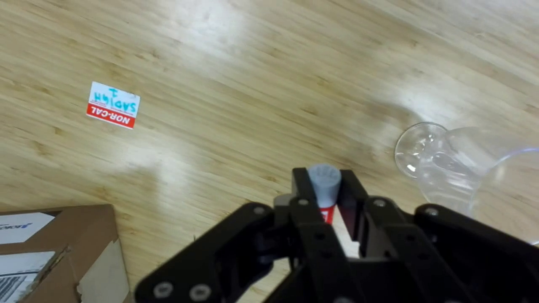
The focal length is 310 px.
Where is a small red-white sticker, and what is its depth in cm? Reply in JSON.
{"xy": [112, 105], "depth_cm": 32.9}
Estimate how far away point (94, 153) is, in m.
0.344
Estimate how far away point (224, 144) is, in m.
0.344
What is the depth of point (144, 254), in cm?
38.3
